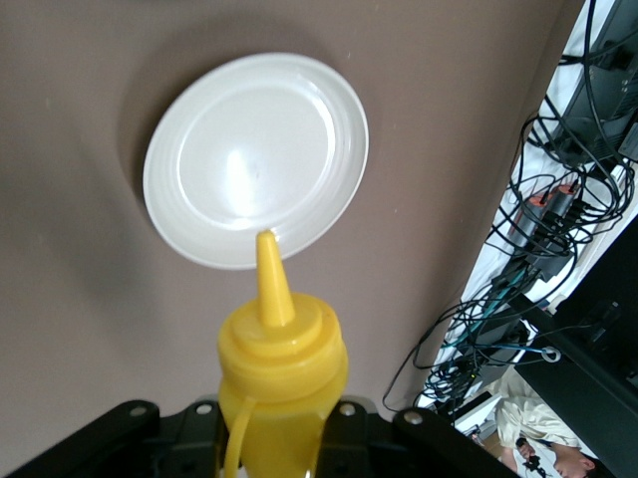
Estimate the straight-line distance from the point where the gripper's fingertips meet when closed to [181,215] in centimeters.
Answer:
20.9

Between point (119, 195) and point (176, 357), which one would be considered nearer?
point (119, 195)

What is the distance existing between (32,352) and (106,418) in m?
0.315

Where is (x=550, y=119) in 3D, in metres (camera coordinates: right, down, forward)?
(0.308, -0.164, 0.515)

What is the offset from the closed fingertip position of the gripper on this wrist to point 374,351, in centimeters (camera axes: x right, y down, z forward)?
(10.9, 14.6, 55.4)

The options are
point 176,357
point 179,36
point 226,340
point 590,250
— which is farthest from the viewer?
point 590,250

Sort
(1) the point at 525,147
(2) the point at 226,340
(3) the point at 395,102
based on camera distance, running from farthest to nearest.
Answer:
(1) the point at 525,147 → (3) the point at 395,102 → (2) the point at 226,340

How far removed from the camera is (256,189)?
0.352 m

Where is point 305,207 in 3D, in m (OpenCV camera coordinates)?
(-0.016, -0.034, 0.391)

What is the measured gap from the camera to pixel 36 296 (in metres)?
0.316

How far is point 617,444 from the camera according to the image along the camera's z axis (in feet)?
2.475

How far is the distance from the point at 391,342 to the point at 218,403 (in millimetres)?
646

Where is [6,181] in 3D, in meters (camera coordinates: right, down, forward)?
(-0.210, -0.039, 0.255)

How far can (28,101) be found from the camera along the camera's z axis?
0.234m

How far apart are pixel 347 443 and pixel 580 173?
2.312 ft

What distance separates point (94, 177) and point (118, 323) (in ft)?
0.532

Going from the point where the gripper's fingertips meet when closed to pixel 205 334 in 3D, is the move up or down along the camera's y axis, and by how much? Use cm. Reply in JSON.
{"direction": "down", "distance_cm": 5.0}

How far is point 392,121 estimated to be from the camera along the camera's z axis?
392 mm

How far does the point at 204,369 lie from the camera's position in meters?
0.494

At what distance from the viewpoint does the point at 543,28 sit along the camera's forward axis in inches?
16.41

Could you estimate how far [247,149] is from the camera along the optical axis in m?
0.323

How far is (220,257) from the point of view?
1.180 ft

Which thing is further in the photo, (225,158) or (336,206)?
(336,206)

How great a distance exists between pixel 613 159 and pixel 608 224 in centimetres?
24.0

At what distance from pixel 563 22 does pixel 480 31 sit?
0.424 ft

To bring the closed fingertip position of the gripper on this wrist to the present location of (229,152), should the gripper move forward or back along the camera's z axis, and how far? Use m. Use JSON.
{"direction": "forward", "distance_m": 0.151}
